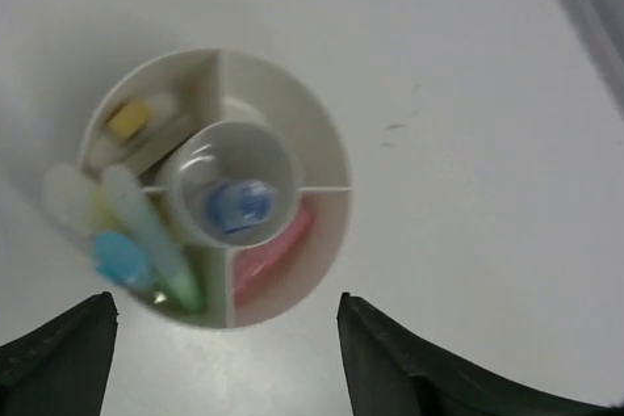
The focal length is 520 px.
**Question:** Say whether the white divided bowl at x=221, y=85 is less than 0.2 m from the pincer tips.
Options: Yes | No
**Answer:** Yes

